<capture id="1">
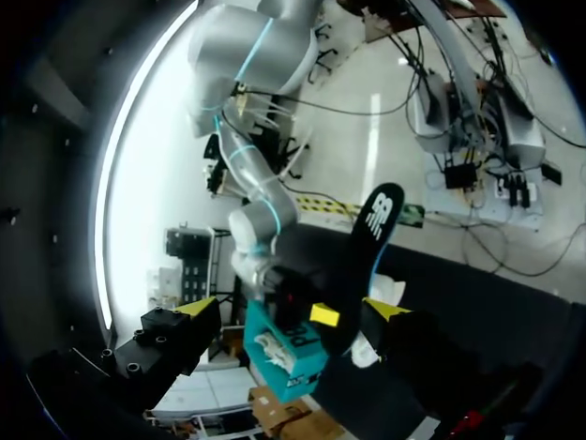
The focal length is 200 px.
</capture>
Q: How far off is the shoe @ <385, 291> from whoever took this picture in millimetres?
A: 401 mm
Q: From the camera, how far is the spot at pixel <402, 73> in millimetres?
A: 1189 mm
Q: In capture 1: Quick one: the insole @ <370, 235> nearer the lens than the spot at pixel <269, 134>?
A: yes
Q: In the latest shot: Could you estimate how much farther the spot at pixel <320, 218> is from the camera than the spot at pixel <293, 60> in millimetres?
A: 1702 mm
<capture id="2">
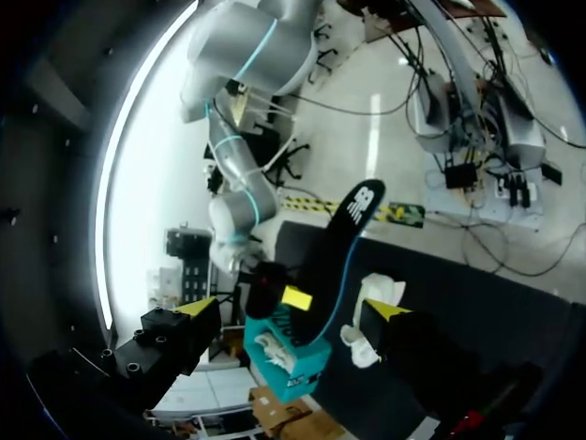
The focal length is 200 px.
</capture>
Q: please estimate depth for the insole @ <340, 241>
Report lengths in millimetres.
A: 256 mm
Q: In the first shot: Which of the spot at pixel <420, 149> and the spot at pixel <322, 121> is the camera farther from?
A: the spot at pixel <322, 121>
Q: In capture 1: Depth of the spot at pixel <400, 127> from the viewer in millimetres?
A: 1240 mm
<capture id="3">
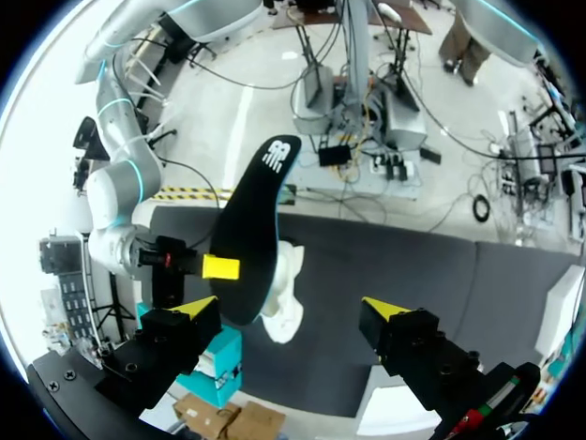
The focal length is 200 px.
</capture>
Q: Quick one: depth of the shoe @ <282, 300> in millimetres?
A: 425 mm
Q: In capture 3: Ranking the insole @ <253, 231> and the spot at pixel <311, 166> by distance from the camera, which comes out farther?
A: the spot at pixel <311, 166>
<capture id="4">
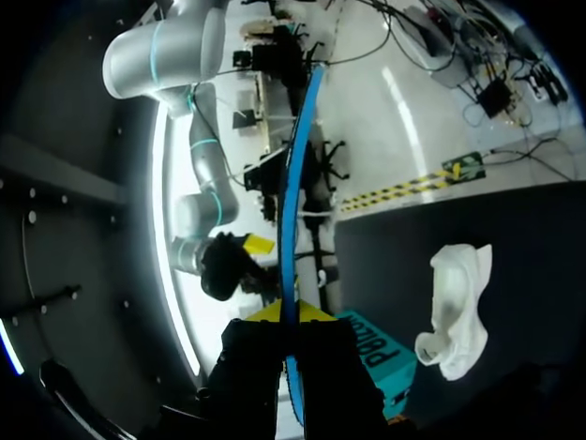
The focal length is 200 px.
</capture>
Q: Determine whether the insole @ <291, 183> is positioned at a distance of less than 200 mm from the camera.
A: yes
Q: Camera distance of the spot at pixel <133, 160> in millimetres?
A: 2344 mm
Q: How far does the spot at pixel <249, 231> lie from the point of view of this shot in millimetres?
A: 2953 mm
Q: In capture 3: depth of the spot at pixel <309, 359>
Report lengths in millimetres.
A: 491 mm
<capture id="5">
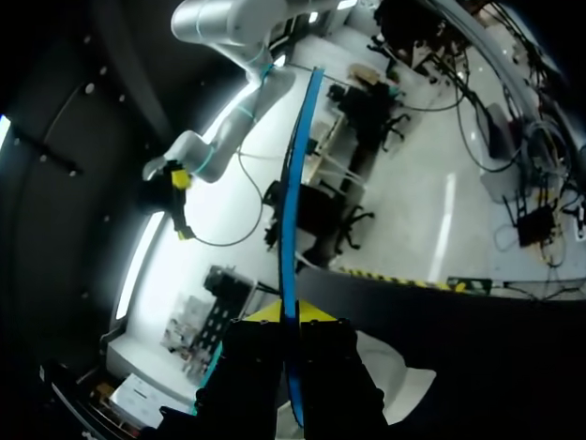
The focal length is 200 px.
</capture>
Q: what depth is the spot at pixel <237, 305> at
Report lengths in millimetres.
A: 2391 mm
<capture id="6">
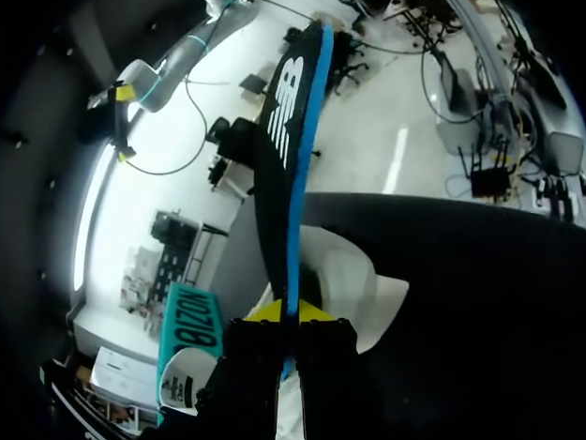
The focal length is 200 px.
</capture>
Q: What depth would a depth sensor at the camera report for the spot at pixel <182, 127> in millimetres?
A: 2310 mm
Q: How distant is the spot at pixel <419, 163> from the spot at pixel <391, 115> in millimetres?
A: 627 mm
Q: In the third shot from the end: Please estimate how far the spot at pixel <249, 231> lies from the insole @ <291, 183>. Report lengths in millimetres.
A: 2938 mm
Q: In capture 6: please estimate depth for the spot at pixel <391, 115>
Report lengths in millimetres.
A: 1317 mm
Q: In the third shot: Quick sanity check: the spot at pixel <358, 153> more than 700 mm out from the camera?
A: yes
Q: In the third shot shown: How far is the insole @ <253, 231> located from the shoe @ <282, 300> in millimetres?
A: 270 mm
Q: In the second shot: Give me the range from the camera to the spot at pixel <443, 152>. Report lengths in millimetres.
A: 843 mm
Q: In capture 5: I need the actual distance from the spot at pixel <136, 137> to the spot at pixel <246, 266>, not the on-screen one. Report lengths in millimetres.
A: 2633 mm
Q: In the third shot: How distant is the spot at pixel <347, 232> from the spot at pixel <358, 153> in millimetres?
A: 791 mm
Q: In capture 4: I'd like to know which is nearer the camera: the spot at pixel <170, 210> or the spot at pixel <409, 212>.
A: the spot at pixel <409, 212>
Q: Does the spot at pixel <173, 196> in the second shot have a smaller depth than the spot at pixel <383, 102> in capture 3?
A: no
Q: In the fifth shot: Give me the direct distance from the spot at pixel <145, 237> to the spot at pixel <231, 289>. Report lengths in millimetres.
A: 1463 mm
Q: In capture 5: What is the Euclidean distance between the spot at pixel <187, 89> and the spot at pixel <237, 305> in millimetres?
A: 3505 mm
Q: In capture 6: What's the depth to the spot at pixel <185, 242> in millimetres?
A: 2262 mm
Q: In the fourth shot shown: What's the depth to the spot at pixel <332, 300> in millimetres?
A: 2981 mm
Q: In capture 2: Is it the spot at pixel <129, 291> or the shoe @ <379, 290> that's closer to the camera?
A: the shoe @ <379, 290>
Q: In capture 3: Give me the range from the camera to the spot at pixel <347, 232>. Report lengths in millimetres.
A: 490 mm
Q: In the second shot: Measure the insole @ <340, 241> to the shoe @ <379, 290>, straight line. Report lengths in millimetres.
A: 235 mm
